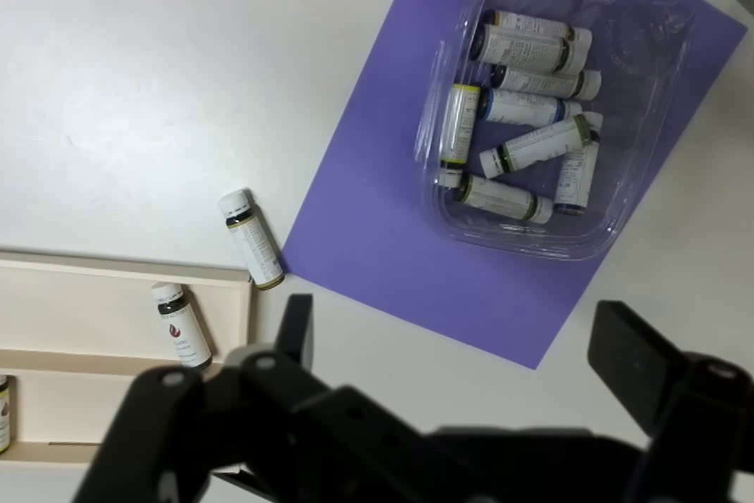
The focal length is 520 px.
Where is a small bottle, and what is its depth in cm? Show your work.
Pixel: (177, 314)
Edge pixels: (165, 332), (196, 319)
Span in pixels = √((196 - 165)² + (332 - 319)²) = 34 px
Real span ≈ 2.6 cm
Distance from the camera = focal length × real span / span in pixels = 520 × 2.6 / 34 = 39.8 cm
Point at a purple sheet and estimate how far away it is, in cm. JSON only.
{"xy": [488, 296], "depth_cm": 45.7}
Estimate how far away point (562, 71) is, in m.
0.38
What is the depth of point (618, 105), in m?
0.41
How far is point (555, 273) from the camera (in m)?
0.46
